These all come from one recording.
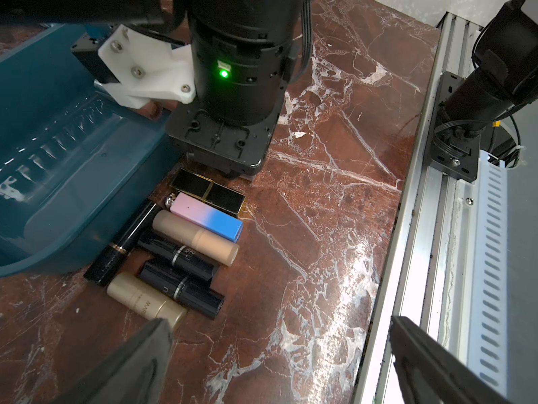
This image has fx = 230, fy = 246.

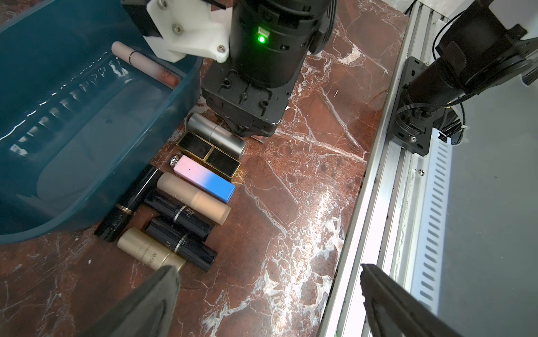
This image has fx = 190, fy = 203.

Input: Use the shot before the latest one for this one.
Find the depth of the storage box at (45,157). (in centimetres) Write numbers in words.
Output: Twenty-five centimetres.
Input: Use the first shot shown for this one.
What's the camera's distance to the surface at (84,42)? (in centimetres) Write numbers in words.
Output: Sixteen centimetres.
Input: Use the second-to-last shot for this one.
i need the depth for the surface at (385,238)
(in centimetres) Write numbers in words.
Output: Twenty-five centimetres.
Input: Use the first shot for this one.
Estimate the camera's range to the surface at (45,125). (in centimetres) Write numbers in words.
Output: Twenty-six centimetres.
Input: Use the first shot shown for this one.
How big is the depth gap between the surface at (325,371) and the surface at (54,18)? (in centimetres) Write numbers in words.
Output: Twelve centimetres.
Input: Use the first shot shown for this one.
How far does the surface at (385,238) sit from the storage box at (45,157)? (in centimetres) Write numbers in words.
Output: Thirty-eight centimetres.
